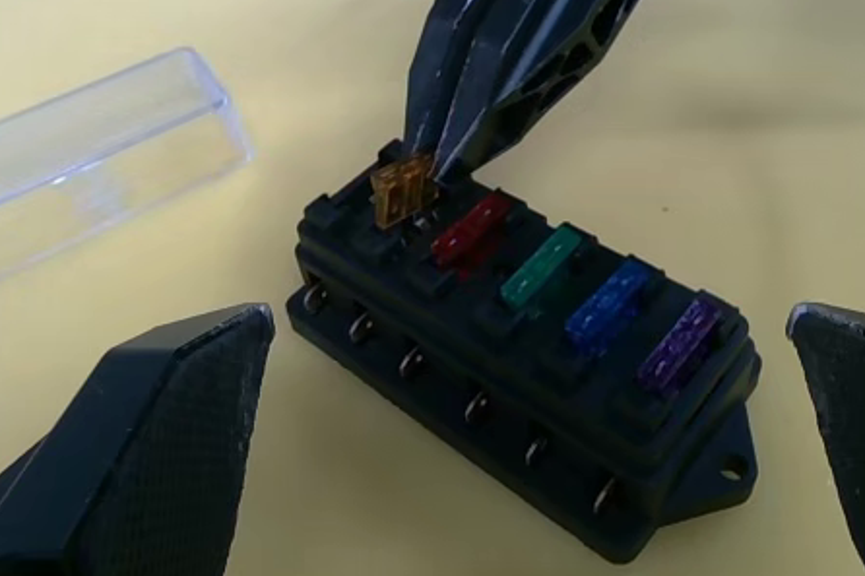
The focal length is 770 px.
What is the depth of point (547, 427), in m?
0.147
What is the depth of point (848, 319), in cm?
9.2
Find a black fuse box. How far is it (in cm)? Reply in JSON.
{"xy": [561, 416], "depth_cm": 14.2}
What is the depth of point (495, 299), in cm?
15.5
